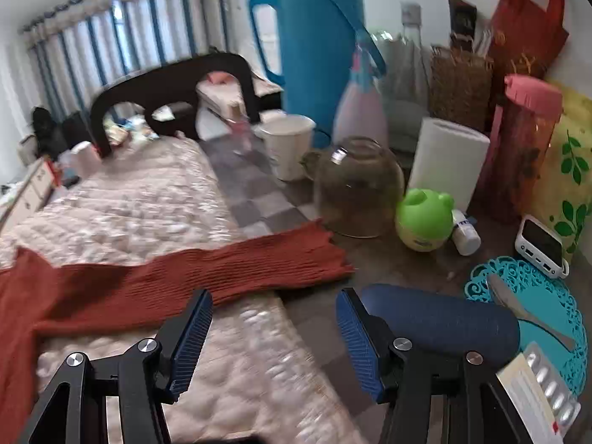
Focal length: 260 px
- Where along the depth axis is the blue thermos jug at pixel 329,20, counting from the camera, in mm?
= 274
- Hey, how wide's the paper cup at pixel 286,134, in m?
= 0.060
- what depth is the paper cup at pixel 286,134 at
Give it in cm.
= 30.4
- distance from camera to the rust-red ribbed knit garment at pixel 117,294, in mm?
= 224
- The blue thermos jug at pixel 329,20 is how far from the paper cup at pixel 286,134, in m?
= 0.192
